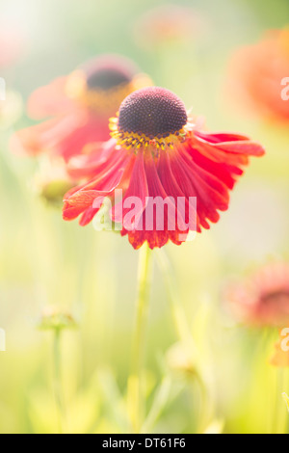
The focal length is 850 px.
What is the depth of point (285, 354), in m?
0.235
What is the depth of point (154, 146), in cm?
23.0
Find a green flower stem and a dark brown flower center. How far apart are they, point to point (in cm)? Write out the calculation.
Green flower stem: pixel (140, 342), depth ≈ 23.2 cm
Dark brown flower center: pixel (152, 113), depth ≈ 22.3 cm
Gap across the image ≈ 6.2 cm
Depth gap = 23.2 - 22.3 = 0.9 cm
Total distance = √(gap across the image² + depth gap²) = √(6.2² + 0.9²) = 6.3 cm
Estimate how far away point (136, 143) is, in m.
0.229
